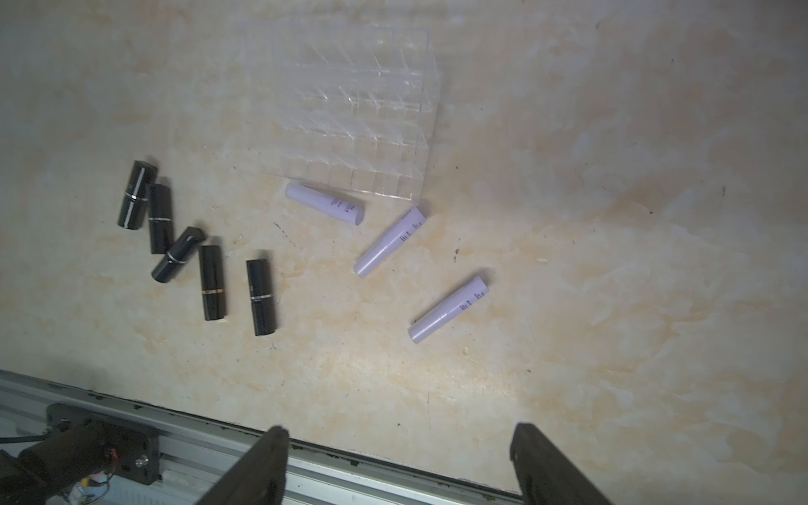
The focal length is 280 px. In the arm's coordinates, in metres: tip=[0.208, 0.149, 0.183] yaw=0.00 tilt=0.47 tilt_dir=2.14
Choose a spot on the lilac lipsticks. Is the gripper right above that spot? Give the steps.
Lilac lipsticks: pixel (448, 309)
Where the gripper would land: (449, 316)
Error right in the picture ≈ 0.000 m
Error up in the picture ≈ 0.006 m
Picture right, in the arm's axes = (cos(yaw), sin(yaw)) = (cos(0.00), sin(0.00)) = (1.000, 0.000)
Picture up, in the arm's axes = (-sin(yaw), cos(yaw)) = (0.000, 1.000)
Move = error right × picture right + error up × picture up = 0.000 × (1.000, 0.000) + 0.006 × (0.000, 1.000) = (0.000, 0.006) m
Goal = tip + move = (0.208, 0.149) + (0.000, 0.006) = (0.208, 0.155) m
Length of the move = √(0.000² + 0.006²) = 0.006 m
Lined up (within 0.02 m)? 0.006 < 0.02, so yes
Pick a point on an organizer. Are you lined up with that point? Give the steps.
Organizer: pixel (359, 109)
Where the gripper would land: (449, 316)
Error right in the picture ≈ -0.089 m
Error up in the picture ≈ 0.178 m
Picture right, in the arm's axes = (cos(yaw), sin(yaw)) = (cos(0.00), sin(0.00)) = (1.000, 0.000)
Picture up, in the arm's axes = (-sin(yaw), cos(yaw)) = (0.000, 1.000)
Move = error right × picture right + error up × picture up = -0.089 × (1.000, 0.000) + 0.178 × (0.000, 1.000) = (-0.089, 0.178) m
Goal = tip + move = (0.208, 0.149) + (-0.089, 0.178) = (0.119, 0.327) m
Length of the move = √((-0.089)² + 0.178²) = 0.199 m
Lined up (within 0.02 m)? 0.199 ≥ 0.02, so no
